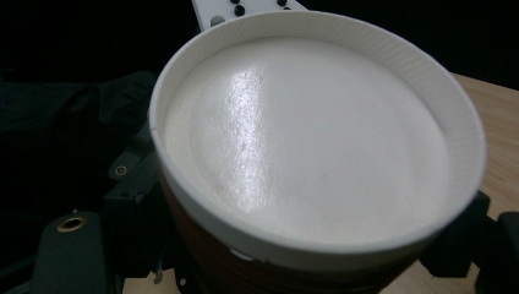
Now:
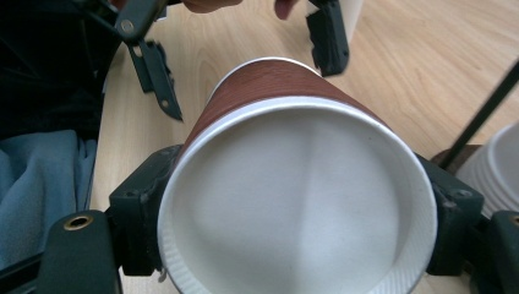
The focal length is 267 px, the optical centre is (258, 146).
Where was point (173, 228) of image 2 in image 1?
moved
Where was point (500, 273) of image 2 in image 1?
on the gripper
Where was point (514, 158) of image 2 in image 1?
out of view
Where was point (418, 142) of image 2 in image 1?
hidden
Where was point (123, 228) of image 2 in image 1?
on the gripper
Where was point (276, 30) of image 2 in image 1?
hidden
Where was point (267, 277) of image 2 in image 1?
out of view
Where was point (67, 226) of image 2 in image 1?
on the gripper
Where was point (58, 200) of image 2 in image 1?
out of view
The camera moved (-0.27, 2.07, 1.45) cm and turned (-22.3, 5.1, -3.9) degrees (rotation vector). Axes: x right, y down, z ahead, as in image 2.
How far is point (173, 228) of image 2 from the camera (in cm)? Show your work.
In image 1: it moved, so can't triangulate
Depth ≈ 6.9 cm
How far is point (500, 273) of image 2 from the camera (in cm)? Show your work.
In image 1: it moves with the camera, so can't triangulate
Depth ≈ 5.4 cm
